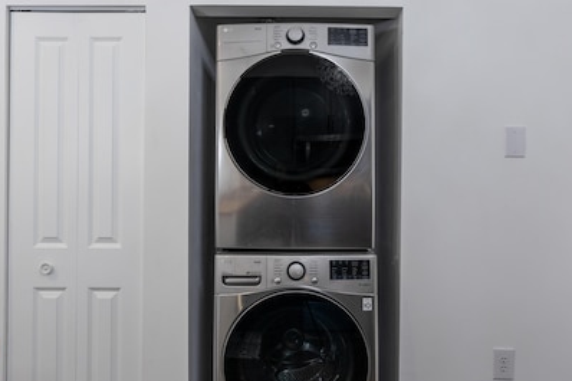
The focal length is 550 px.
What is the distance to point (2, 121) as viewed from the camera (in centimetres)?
225

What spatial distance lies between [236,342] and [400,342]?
67 centimetres

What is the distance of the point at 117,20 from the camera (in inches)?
90.4

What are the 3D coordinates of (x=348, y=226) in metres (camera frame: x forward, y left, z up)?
(2.21, -0.25, -0.14)

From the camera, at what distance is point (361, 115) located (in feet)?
7.24

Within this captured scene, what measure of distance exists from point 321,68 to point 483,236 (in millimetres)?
948

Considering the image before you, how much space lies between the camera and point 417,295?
2.25 metres

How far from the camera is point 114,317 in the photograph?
2.27 meters

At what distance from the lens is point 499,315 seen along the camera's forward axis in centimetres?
224

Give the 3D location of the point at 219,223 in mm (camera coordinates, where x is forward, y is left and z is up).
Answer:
(2220, 269, -134)

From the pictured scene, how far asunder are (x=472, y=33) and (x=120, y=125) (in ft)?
4.89

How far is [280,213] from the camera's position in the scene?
2.21 m

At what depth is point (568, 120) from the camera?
225 centimetres

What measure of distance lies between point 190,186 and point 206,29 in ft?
2.88

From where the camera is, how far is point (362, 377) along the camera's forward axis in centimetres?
213

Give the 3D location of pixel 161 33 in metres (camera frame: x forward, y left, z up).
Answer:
(2.26, 0.50, 0.63)

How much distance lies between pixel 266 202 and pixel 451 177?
0.76 metres

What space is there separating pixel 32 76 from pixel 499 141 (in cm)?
193
